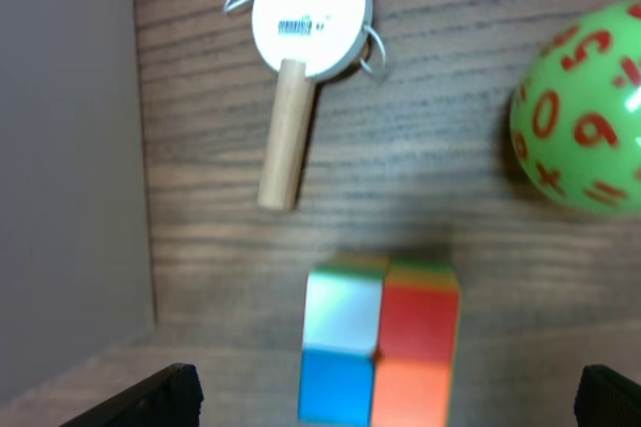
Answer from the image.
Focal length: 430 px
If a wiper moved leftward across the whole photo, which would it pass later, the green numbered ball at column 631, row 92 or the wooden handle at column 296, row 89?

the wooden handle

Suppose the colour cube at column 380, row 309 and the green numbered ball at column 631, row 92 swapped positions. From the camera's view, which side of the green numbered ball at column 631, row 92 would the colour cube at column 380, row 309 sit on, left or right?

right

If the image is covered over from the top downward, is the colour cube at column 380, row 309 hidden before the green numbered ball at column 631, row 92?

no

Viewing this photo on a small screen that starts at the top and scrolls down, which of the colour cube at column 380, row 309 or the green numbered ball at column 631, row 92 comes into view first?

the green numbered ball

